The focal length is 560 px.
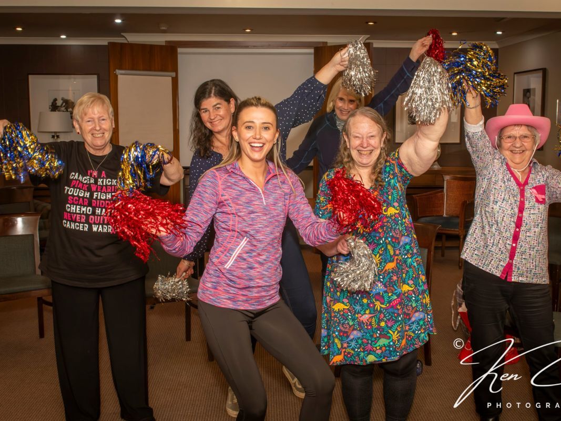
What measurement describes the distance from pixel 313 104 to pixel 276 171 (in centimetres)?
64

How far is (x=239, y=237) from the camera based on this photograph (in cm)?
206

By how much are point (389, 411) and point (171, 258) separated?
2.36 metres

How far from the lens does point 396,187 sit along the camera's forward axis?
224cm

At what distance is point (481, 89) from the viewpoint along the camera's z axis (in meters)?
2.31

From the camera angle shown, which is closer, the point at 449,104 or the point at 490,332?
the point at 449,104

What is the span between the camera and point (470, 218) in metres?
6.49

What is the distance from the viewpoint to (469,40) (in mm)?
8238

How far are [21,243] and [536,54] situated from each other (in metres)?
6.81

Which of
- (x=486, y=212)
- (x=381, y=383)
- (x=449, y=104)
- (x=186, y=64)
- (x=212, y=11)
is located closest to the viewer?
(x=449, y=104)

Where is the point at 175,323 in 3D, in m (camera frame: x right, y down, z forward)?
(-0.86, 0.93, 4.61)

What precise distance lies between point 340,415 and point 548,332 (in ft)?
3.71

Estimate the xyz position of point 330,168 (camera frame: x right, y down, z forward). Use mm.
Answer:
(220, -184, 2443)

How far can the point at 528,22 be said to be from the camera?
671cm

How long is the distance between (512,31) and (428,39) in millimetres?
5985

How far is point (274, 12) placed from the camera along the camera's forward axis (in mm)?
5241

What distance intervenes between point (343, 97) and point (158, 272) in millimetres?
2076

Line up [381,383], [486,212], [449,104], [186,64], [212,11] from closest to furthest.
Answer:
[449,104], [486,212], [381,383], [212,11], [186,64]

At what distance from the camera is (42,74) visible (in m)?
8.62

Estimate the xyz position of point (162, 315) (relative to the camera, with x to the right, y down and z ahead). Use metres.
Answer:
(-1.01, 0.90, 4.83)

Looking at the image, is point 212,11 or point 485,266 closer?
point 485,266

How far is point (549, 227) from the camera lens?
4.93 meters

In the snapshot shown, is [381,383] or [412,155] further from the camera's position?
[381,383]
